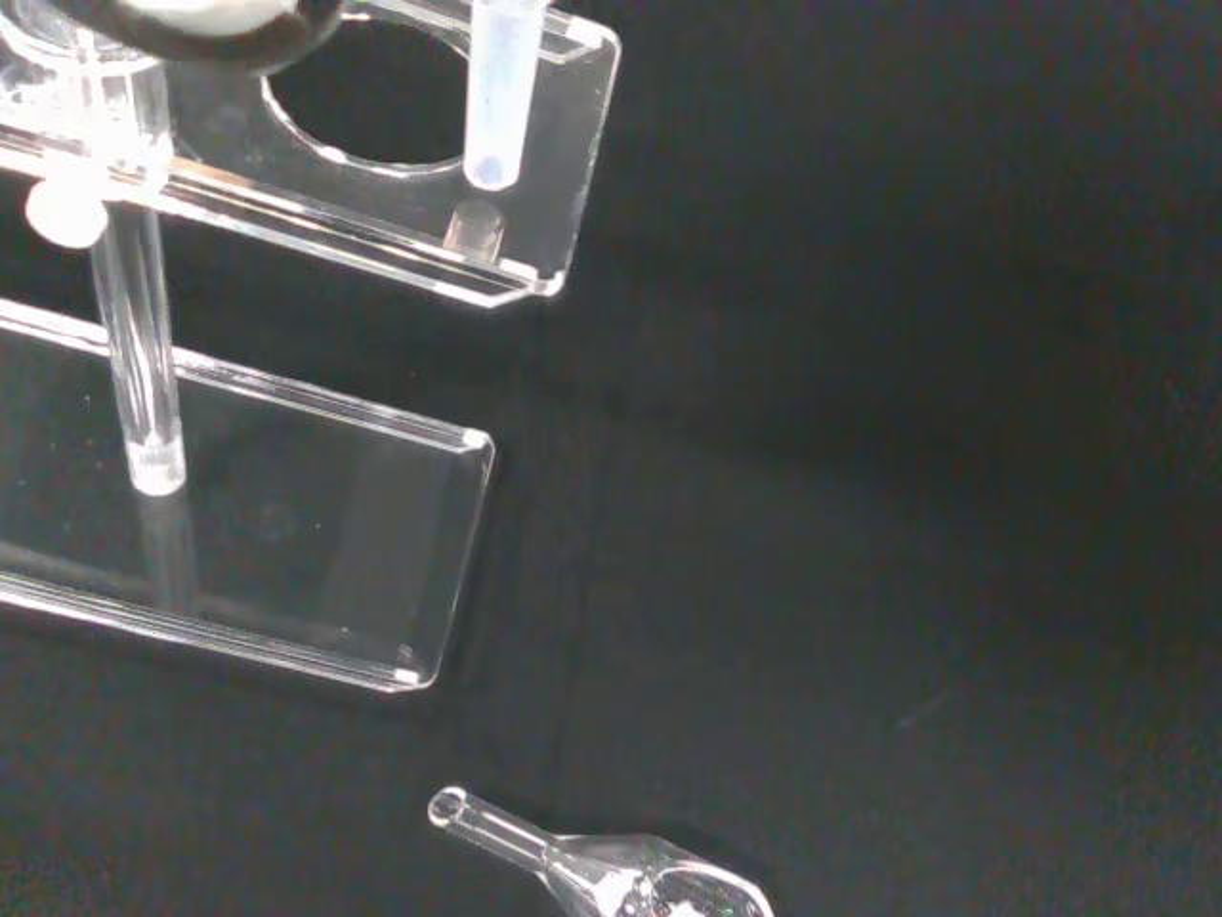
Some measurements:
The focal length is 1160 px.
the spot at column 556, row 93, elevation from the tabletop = 0.19 m
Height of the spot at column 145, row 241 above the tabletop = 0.12 m
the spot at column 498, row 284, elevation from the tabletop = 0.18 m
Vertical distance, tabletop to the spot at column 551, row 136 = 0.19 m
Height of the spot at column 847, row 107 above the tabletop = 0.00 m
